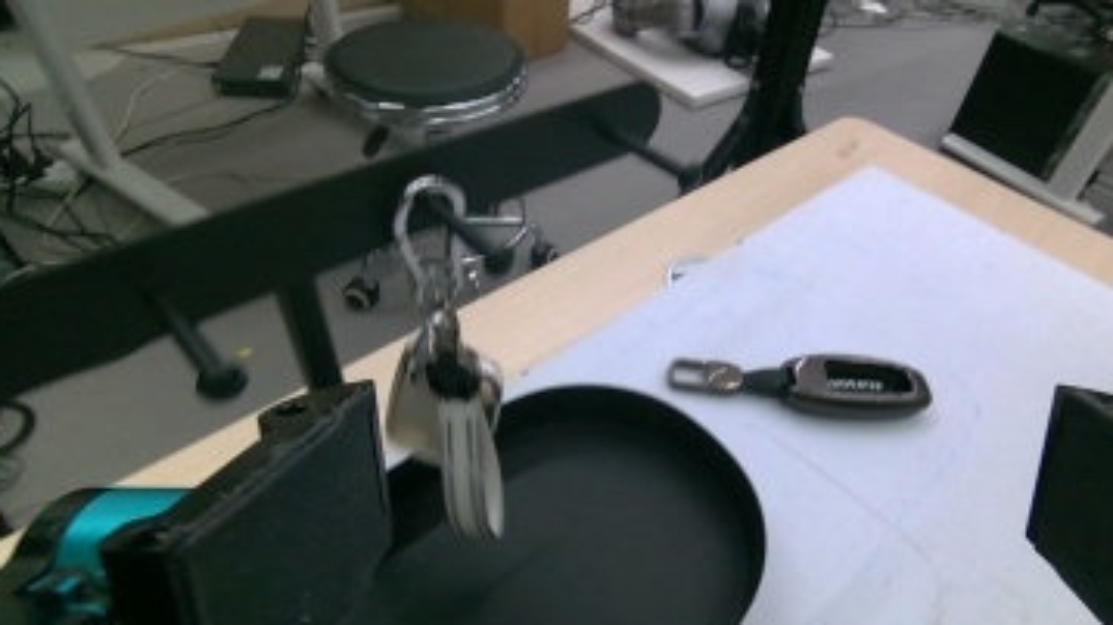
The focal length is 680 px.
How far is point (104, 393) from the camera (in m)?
1.103
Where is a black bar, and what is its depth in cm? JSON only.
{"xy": [278, 234], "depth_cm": 16.0}
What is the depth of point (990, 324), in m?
0.467
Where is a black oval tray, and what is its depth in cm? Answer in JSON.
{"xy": [604, 576], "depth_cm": 30.6}
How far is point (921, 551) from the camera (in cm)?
33.6
